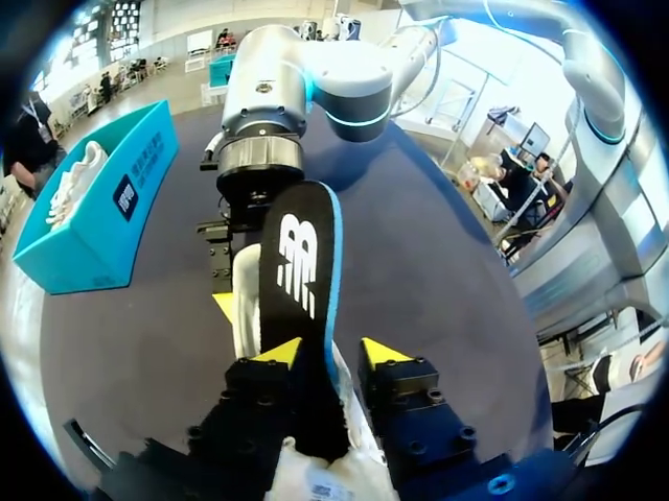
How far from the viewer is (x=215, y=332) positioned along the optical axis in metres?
0.214

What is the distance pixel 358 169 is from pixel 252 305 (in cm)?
34.6

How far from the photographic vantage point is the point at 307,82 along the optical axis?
0.207m

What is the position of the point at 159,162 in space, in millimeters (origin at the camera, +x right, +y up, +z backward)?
(-339, 183, -304)

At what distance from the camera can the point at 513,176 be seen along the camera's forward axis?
1.587 m

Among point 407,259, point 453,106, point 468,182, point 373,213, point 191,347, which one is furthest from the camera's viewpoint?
point 453,106

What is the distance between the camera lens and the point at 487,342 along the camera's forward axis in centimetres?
25.6

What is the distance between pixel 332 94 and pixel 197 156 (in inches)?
13.37

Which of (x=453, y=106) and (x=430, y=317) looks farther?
(x=453, y=106)

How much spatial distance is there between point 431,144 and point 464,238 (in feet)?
8.606

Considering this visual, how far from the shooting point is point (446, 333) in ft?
0.847

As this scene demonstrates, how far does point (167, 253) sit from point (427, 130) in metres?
3.228

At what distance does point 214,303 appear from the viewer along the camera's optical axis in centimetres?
23.2

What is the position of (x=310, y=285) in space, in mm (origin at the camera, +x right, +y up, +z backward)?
(-11, -15, -113)

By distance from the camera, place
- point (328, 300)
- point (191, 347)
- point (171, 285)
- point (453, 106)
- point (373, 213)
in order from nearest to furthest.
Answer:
1. point (328, 300)
2. point (191, 347)
3. point (171, 285)
4. point (373, 213)
5. point (453, 106)

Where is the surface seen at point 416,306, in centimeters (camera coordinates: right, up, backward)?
(11.1, -6.7, -27.4)

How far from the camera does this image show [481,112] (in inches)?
79.49

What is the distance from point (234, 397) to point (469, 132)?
3.621m

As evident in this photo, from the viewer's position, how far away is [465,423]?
0.188 m

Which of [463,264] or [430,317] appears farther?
[463,264]

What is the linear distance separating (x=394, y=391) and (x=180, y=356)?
238 millimetres

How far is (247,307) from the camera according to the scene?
16.3 centimetres

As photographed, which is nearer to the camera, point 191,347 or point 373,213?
point 191,347
